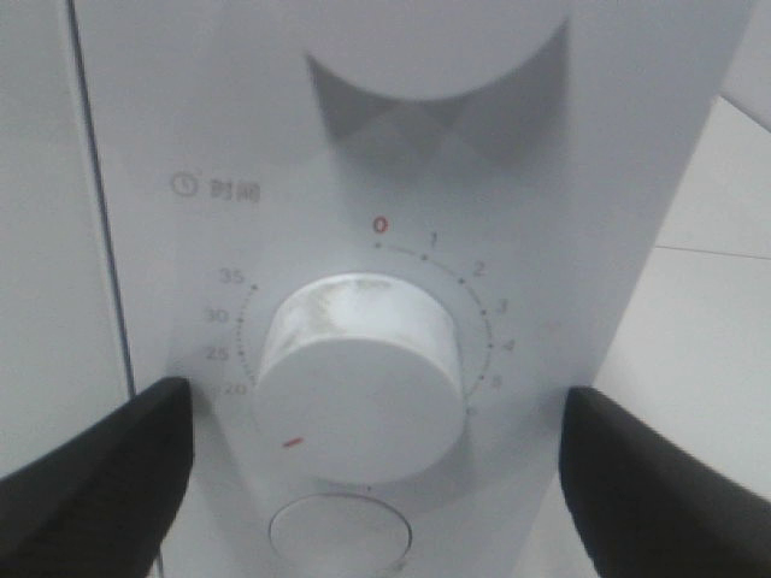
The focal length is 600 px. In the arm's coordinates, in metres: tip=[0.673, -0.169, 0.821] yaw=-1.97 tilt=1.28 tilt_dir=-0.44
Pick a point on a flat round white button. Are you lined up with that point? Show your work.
Flat round white button: at (339, 530)
Going straight down, the gripper lands at: (387, 423)
Gap right in the picture ≈ -0.006 m
Gap up in the picture ≈ 0.001 m
Picture right, in the arm's axes = (cos(yaw), sin(yaw)) = (cos(-1.97), sin(-1.97)) = (-0.389, -0.921)
Picture up, in the arm's axes = (-sin(yaw), cos(yaw)) = (0.921, -0.389)
Move = gap right × picture right + gap up × picture up = -0.006 × (-0.389, -0.921) + 0.001 × (0.921, -0.389) = (0.003, 0.005) m
Target = tip + move = (0.673, -0.169) + (0.003, 0.005) = (0.676, -0.164) m
Distance to move = √(0.003² + 0.005²) = 0.006 m
Lined up (within 0.02 m)? 0.006 < 0.02, so yes
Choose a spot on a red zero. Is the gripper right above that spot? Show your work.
Red zero: at (380, 224)
Going straight down, the gripper lands at: (387, 423)
Gap right in the picture ≈ -0.007 m
Gap up in the picture ≈ 0.007 m
Picture right, in the arm's axes = (cos(yaw), sin(yaw)) = (cos(-1.97), sin(-1.97)) = (-0.389, -0.921)
Picture up, in the arm's axes = (-sin(yaw), cos(yaw)) = (0.921, -0.389)
Move = gap right × picture right + gap up × picture up = -0.007 × (-0.389, -0.921) + 0.007 × (0.921, -0.389) = (0.009, 0.004) m
Target = tip + move = (0.673, -0.169) + (0.009, 0.004) = (0.682, -0.165) m
Distance to move = √(0.009² + 0.004²) = 0.010 m
Lined up (within 0.02 m)? 0.010 < 0.02, so yes
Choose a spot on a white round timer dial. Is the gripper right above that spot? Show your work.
White round timer dial: at (359, 387)
Going straight down, the gripper lands at: (387, 423)
Gap right in the picture ≈ -0.008 m
Gap up in the picture ≈ -0.010 m, after correcting for the viewing angle (in raw pixels, the point is above the landing spot)
Picture right, in the arm's axes = (cos(yaw), sin(yaw)) = (cos(-1.97), sin(-1.97)) = (-0.389, -0.921)
Picture up, in the arm's axes = (-sin(yaw), cos(yaw)) = (0.921, -0.389)
Move = gap right × picture right + gap up × picture up = -0.008 × (-0.389, -0.921) + (-0.010) × (0.921, -0.389) = (-0.006, 0.011) m
Target = tip + move = (0.673, -0.169) + (-0.006, 0.011) = (0.667, -0.158) m
Distance to move = √((-0.006)² + 0.011²) = 0.013 m
Lined up (within 0.02 m)? 0.013 < 0.02, so yes
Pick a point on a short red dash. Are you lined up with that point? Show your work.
Short red dash: at (289, 442)
Going straight down, the gripper lands at: (387, 423)
Gap right in the picture ≈ -0.018 m
Gap up in the picture ≈ -0.011 m
Picture right, in the arm's axes = (cos(yaw), sin(yaw)) = (cos(-1.97), sin(-1.97)) = (-0.389, -0.921)
Picture up, in the arm's axes = (-sin(yaw), cos(yaw)) = (0.921, -0.389)
Move = gap right × picture right + gap up × picture up = -0.018 × (-0.389, -0.921) + (-0.011) × (0.921, -0.389) = (-0.003, 0.021) m
Target = tip + move = (0.673, -0.169) + (-0.003, 0.021) = (0.670, -0.148) m
Distance to move = √((-0.003)² + 0.021²) = 0.021 m
Lined up (within 0.02 m)? 0.021 ≥ 0.02, so no
